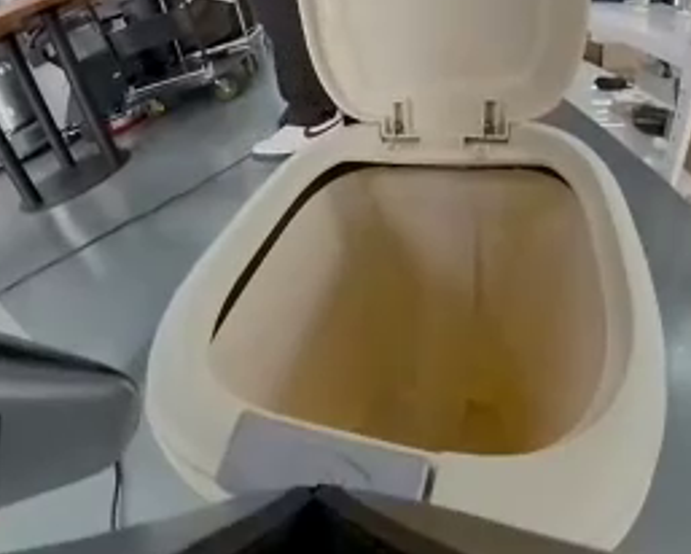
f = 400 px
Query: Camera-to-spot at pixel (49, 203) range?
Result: Approximately 1.45 metres.
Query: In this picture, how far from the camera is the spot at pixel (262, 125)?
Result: 1.58 metres from the camera.
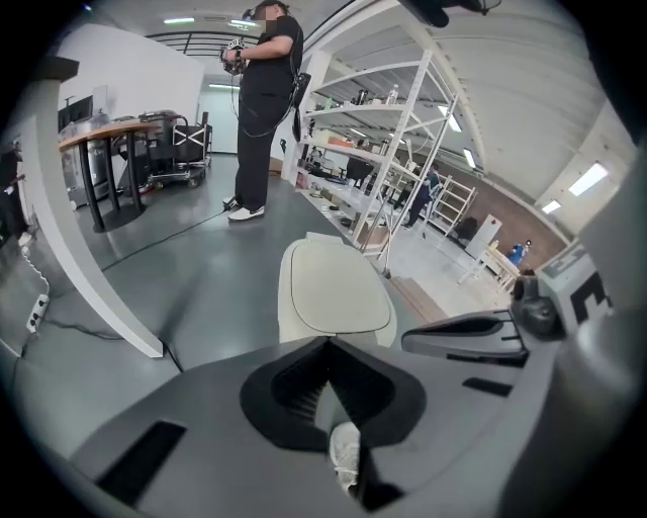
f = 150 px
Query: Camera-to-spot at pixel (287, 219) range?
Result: Approximately 1.27 metres.
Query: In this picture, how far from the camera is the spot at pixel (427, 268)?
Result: 2.04 metres from the camera.
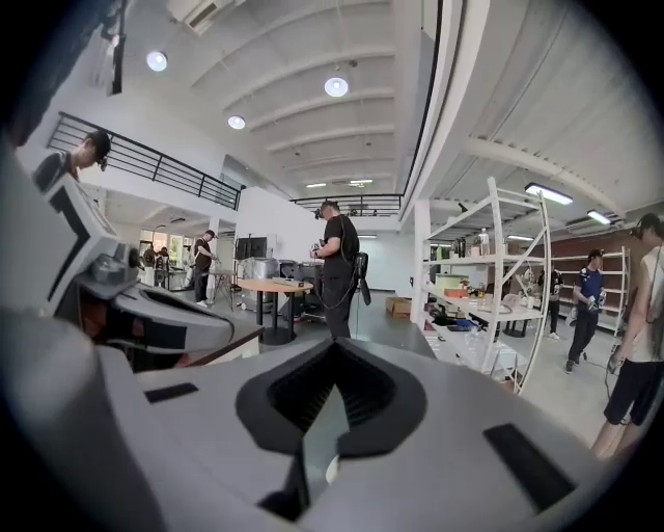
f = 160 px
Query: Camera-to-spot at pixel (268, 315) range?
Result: Approximately 2.62 metres.
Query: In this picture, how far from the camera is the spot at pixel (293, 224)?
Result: 3.99 metres from the camera.
